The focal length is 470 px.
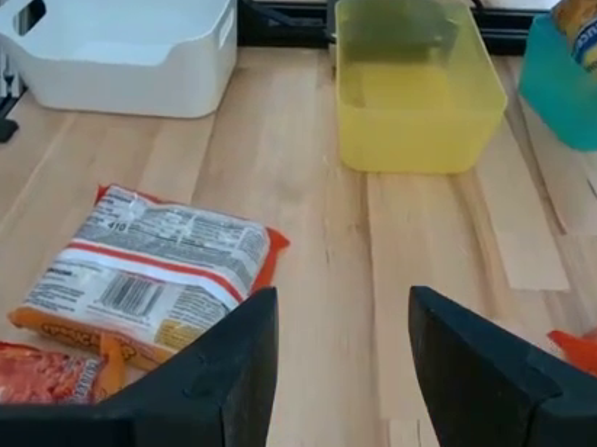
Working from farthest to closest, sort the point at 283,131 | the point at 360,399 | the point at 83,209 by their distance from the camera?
the point at 283,131 > the point at 83,209 > the point at 360,399

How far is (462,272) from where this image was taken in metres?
0.322

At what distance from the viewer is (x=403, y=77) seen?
479mm

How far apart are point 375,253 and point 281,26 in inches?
11.81

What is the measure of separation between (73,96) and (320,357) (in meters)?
0.325

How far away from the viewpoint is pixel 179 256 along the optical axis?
0.289 m

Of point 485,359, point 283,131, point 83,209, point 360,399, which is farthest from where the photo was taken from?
point 283,131

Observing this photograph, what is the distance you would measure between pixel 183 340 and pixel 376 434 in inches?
4.56

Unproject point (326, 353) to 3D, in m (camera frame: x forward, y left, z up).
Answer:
(0.283, -0.017, -0.078)

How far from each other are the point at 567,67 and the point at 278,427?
36.0 cm

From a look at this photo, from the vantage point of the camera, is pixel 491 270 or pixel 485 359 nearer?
pixel 485 359

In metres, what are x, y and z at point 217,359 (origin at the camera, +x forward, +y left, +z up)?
(0.070, 0.012, -0.020)

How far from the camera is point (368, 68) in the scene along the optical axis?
489mm

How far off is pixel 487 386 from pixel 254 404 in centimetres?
3.7

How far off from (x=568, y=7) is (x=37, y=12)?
0.474 meters

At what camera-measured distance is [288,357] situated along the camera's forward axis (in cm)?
28.2

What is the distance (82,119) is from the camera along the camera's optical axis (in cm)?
43.6

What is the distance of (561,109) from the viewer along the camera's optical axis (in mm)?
405

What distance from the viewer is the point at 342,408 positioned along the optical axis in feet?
0.859

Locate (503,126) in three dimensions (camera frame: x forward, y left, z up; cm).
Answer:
(42.7, -18.8, 8.8)

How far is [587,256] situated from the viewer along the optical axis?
33.1cm

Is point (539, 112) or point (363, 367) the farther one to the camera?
point (539, 112)

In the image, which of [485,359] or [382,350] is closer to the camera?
[485,359]
